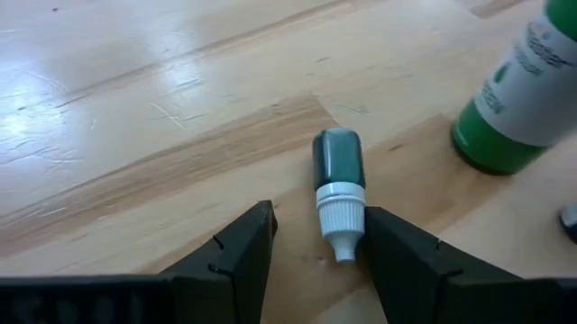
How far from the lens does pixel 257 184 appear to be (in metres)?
0.111

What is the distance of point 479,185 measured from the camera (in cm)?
11.0

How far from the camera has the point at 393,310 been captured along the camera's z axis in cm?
8.1

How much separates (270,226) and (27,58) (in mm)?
157

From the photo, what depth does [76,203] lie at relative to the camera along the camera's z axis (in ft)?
0.354

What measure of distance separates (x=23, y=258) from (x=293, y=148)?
0.333 ft

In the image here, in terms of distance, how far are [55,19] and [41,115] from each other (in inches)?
2.91

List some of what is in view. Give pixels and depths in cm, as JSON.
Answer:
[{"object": "small dark-green bottle", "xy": [338, 171], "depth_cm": 9.8}]

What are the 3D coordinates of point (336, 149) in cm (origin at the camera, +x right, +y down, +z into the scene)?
(1.6, -0.5, 10.2)

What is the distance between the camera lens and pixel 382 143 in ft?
0.395

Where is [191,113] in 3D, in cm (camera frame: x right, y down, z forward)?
(-4.4, -2.3, 12.9)

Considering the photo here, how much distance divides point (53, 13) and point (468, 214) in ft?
0.773

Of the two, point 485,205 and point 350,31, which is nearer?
point 485,205

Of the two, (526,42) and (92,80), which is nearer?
(526,42)

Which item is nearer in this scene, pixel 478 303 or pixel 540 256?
pixel 478 303

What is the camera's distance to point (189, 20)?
6.43 inches

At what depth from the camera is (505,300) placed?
46 mm

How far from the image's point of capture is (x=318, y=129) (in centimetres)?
12.4
